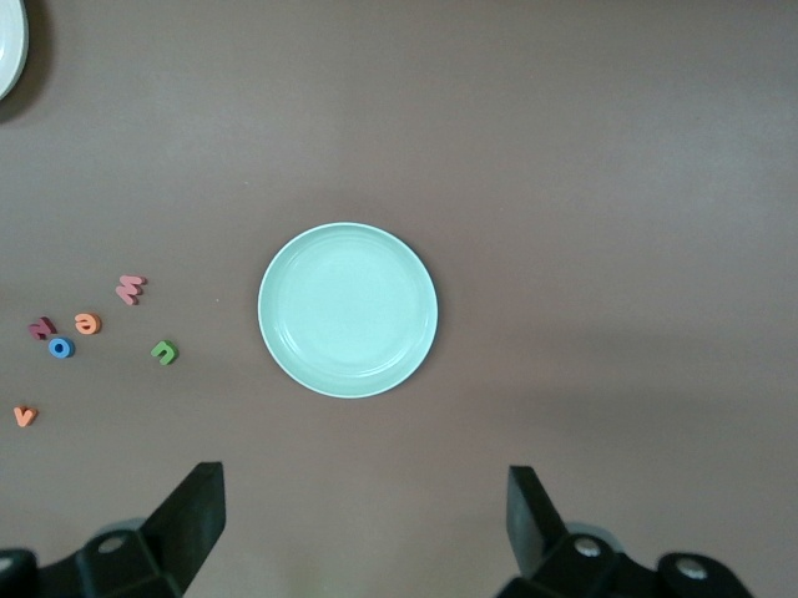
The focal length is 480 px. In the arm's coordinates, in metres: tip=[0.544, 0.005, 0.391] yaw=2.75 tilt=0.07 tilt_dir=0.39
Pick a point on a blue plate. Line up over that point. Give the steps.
Blue plate: pixel (347, 304)
Spot straight below the gripper: (405, 298)
Gap right in the image ≈ -0.066 m
Gap up in the image ≈ -0.008 m
Image right, in the arm's axes = (cos(yaw), sin(yaw)) = (cos(2.75), sin(2.75)) = (-0.924, 0.382)
Image up, in the arm's axes = (-sin(yaw), cos(yaw)) = (-0.382, -0.924)
Move = gap right · image right + gap up · image up = -0.066 · (-0.924, 0.382) + (-0.008) · (-0.382, -0.924) = (0.064, -0.018) m
Target = tip + move = (0.544, 0.005) + (0.064, -0.018) = (0.608, -0.013) m
Length of the move = √(0.064² + (-0.018)²) = 0.066 m
Lined up already (within 0.02 m)? 0.066 ≥ 0.02, so no
